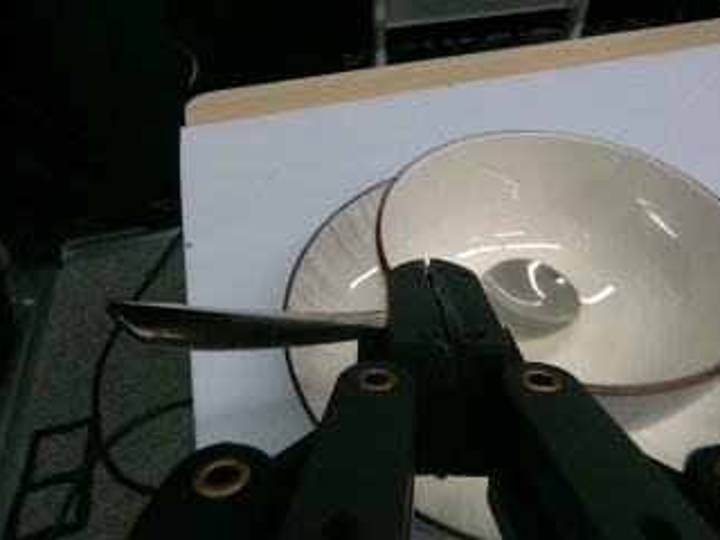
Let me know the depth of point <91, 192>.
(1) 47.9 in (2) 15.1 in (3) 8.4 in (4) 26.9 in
(1) 47.9 in
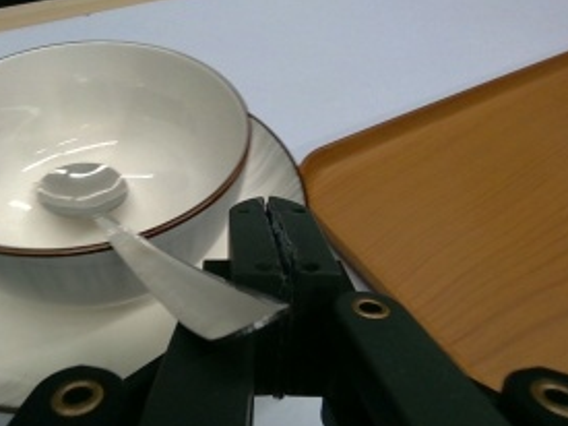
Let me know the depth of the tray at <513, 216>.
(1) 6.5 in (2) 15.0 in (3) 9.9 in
(3) 9.9 in
